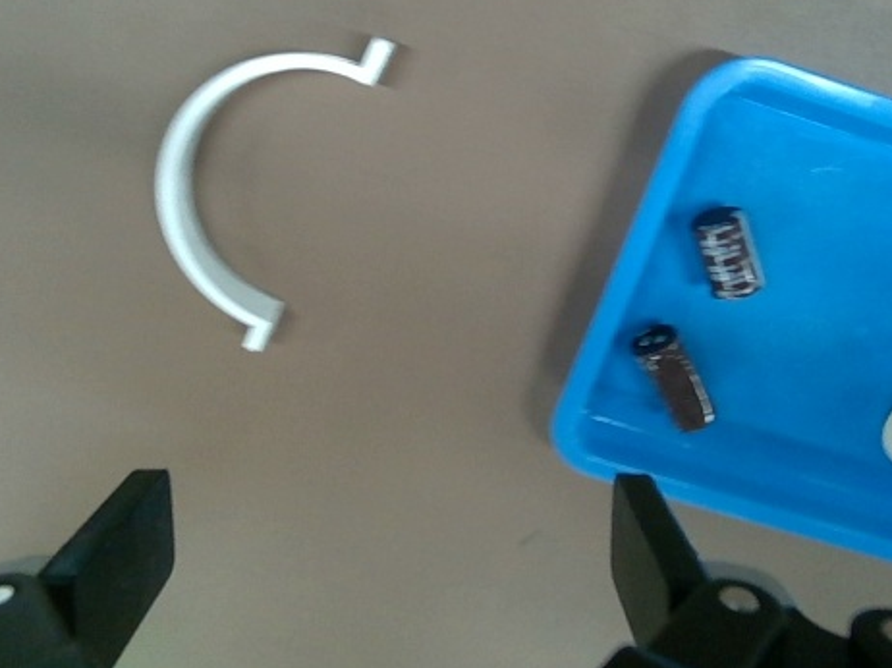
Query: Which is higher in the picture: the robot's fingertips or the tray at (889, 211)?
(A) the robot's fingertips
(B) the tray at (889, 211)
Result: B
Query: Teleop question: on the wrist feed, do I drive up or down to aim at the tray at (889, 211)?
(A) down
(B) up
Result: B
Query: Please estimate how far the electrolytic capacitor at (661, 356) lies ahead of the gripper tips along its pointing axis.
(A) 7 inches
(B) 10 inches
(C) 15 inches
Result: B
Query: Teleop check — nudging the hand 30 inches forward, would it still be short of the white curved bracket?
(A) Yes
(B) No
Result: B
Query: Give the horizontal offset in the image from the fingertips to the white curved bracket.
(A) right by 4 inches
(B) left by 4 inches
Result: B
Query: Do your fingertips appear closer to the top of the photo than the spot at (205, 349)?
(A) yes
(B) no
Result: B
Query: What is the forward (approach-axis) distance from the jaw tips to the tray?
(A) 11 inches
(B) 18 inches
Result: A
